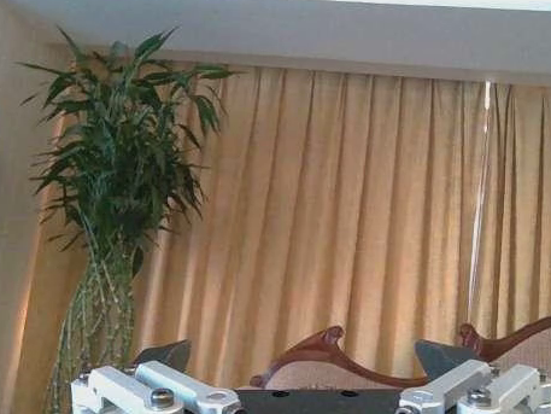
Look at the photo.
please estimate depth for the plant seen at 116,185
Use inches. 80.2
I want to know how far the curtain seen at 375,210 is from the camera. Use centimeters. 266.1
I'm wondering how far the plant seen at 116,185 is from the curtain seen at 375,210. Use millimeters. 1392
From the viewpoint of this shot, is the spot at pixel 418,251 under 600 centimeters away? Yes
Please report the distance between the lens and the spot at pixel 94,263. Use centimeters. 201.8
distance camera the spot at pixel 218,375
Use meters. 2.587
